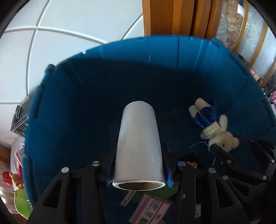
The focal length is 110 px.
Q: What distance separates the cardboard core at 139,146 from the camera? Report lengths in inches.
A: approximately 3.7 in
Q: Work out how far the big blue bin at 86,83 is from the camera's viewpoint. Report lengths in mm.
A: approximately 224 mm
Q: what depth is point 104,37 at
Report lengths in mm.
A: approximately 352 mm
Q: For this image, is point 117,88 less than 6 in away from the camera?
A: nope
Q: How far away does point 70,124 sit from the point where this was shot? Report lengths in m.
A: approximately 0.202 m
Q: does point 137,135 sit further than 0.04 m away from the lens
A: yep
